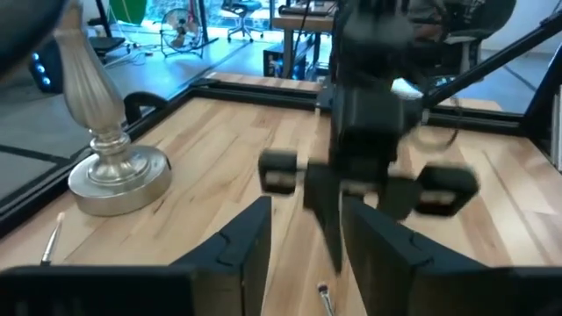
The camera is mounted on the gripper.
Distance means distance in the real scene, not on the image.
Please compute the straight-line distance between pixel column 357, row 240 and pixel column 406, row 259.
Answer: 1.1 inches.
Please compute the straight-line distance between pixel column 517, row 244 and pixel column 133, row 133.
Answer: 23.8 inches.
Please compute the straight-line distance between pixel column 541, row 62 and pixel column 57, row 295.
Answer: 197.1 inches.
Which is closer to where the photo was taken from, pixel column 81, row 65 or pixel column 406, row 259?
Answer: Pixel column 406, row 259.
